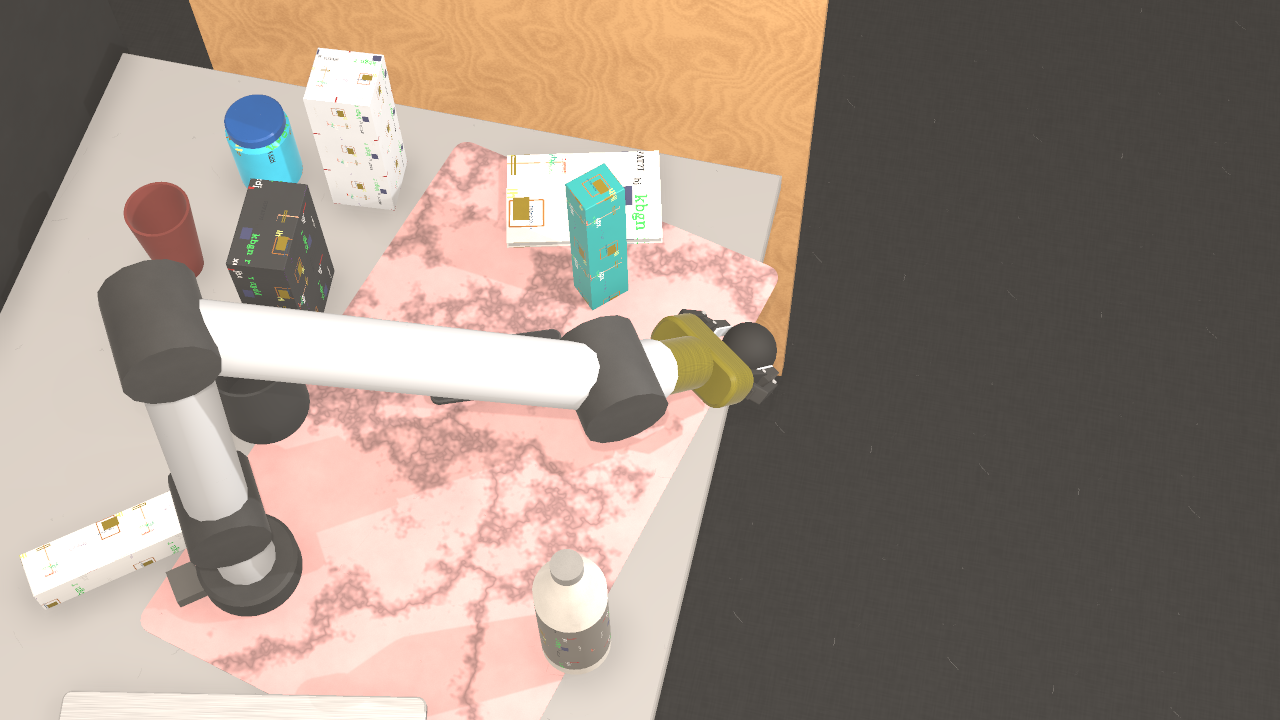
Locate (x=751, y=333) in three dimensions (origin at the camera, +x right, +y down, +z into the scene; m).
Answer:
(0.110, -0.026, 1.752)

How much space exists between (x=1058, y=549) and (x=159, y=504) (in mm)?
1424

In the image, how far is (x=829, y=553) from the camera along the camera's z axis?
2656mm

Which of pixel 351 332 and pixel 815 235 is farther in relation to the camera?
pixel 815 235

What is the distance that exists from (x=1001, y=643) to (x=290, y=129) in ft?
4.266

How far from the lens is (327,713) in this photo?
169.0 cm

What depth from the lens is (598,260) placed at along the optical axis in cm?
183.4

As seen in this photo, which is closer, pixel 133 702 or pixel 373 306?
pixel 133 702

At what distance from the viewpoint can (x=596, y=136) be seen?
92.38 inches

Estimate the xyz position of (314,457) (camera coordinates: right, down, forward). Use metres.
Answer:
(-0.336, 0.101, 1.833)

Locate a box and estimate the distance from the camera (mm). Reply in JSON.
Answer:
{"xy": [103, 551], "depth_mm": 1744}

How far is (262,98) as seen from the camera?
1924 millimetres

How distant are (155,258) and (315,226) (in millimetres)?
186

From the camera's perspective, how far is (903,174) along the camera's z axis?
2.982 metres

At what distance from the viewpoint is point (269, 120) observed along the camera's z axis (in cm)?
191.0

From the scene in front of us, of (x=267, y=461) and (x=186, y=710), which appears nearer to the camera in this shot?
(x=186, y=710)

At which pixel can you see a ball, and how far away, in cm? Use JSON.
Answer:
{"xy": [752, 344], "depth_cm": 174.8}

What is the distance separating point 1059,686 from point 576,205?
1.210 meters

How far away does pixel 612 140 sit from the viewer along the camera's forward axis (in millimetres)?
2346
